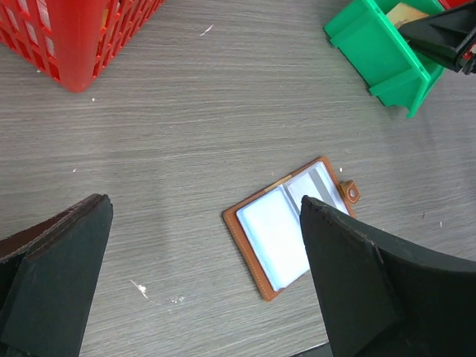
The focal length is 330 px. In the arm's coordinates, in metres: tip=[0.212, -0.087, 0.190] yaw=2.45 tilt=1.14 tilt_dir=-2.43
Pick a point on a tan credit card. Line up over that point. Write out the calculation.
Tan credit card: pixel (403, 13)
Where the gripper would land: (143, 220)
Error right in the image ≈ 0.313 m
Error up in the image ≈ 0.266 m
Image right, in the arm's axes = (cos(yaw), sin(yaw)) = (cos(2.45), sin(2.45)) = (-0.770, 0.638)
Image up, in the arm's axes = (-sin(yaw), cos(yaw)) = (-0.638, -0.770)
Move = error right × image right + error up × image up = 0.313 × (-0.770, 0.638) + 0.266 × (-0.638, -0.770) = (-0.411, -0.005) m
Goal = tip + move = (0.212, -0.087) + (-0.411, -0.005) = (-0.199, -0.092) m
Distance to move = √((-0.411)² + (-0.005)²) = 0.411 m
Lined up to begin with (within 0.02 m)? 0.411 ≥ 0.02, so no
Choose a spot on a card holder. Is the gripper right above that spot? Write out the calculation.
Card holder: pixel (348, 191)
Where the gripper would land: (143, 220)
Error right in the image ≈ 0.236 m
Error up in the image ≈ 0.035 m
Image right, in the arm's axes = (cos(yaw), sin(yaw)) = (cos(2.45), sin(2.45)) = (-0.770, 0.638)
Image up, in the arm's axes = (-sin(yaw), cos(yaw)) = (-0.638, -0.770)
Move = error right × image right + error up × image up = 0.236 × (-0.770, 0.638) + 0.035 × (-0.638, -0.770) = (-0.204, 0.124) m
Goal = tip + move = (0.212, -0.087) + (-0.204, 0.124) = (0.008, 0.037) m
Distance to move = √((-0.204)² + 0.124²) = 0.239 m
Lined up (within 0.02 m)? 0.239 ≥ 0.02, so no
